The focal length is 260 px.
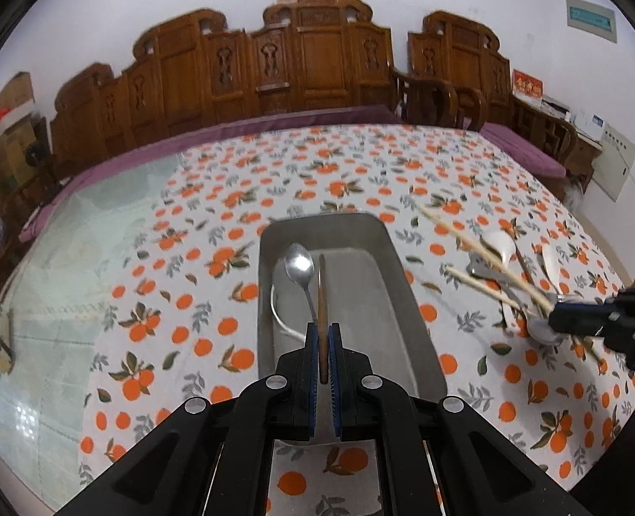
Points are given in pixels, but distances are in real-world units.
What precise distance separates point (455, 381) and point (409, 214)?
0.236 m

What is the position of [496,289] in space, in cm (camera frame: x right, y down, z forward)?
(21.0, 3.6, 25.3)

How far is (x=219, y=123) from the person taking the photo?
3.615ft

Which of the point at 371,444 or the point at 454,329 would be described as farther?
the point at 454,329

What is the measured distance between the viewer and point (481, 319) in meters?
0.230

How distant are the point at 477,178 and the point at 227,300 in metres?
0.489

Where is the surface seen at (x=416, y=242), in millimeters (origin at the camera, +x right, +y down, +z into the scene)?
(123, -19, 310)

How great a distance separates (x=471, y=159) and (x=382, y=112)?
72.3cm

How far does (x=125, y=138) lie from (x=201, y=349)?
57.48 inches

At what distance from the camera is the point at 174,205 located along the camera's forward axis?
15.92 inches

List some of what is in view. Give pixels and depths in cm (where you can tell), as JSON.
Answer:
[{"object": "dark brown chopstick", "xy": [322, 300]}, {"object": "steel spoon", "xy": [301, 268], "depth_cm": 26.8}, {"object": "metal tray", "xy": [410, 301], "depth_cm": 20.8}]

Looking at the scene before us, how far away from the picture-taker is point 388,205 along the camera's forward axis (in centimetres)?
36.7

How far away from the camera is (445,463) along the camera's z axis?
0.153ft

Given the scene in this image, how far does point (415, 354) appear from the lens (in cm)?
20.2

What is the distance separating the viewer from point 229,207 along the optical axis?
383mm

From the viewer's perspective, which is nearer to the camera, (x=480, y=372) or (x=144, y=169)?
(x=480, y=372)

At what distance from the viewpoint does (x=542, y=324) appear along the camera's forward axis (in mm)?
195
